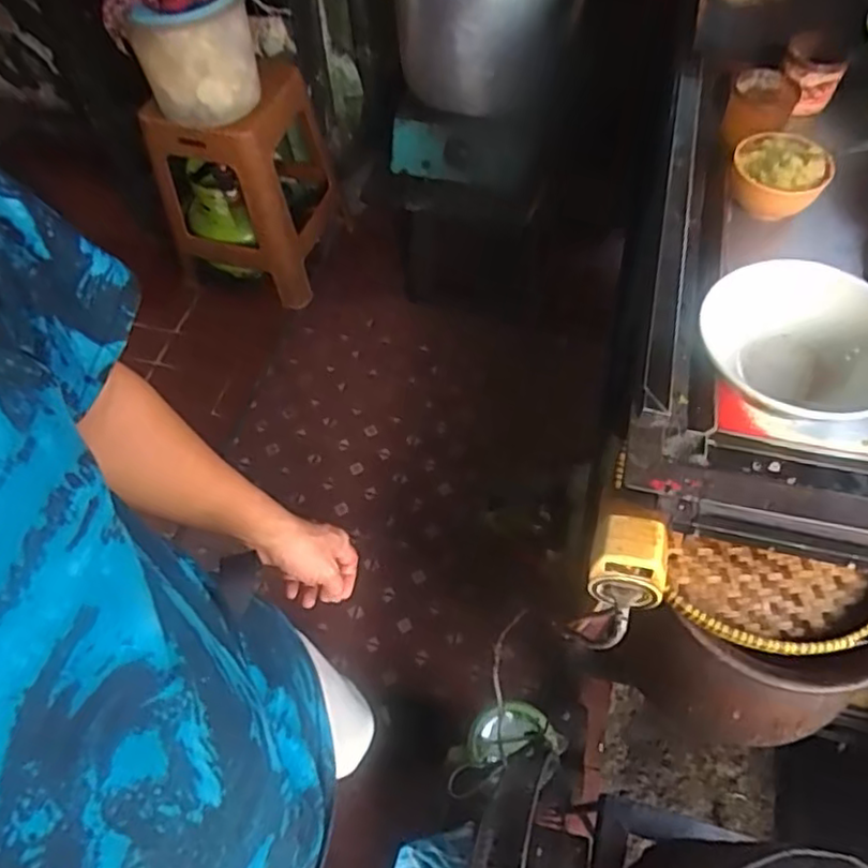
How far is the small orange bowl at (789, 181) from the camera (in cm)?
66.6
